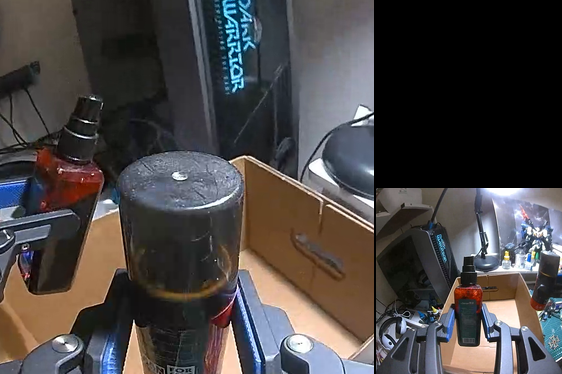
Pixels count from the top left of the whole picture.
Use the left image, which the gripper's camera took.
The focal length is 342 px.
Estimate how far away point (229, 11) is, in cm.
36.6
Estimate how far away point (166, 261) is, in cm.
8.2
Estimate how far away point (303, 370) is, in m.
0.068
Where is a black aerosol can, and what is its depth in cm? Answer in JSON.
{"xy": [182, 257], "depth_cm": 8.0}
